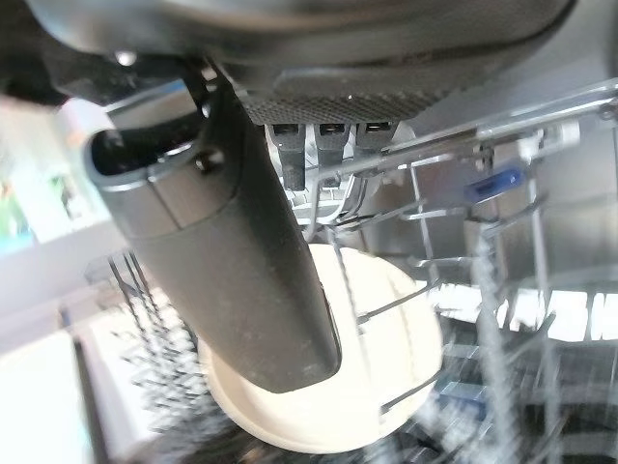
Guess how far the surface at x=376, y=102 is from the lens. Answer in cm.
6.9
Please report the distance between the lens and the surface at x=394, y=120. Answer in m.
0.082
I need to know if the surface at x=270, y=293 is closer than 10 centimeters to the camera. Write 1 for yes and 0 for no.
1
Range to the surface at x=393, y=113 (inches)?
3.0
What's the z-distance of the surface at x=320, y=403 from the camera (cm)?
28.7
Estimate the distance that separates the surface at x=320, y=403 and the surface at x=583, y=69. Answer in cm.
33.6
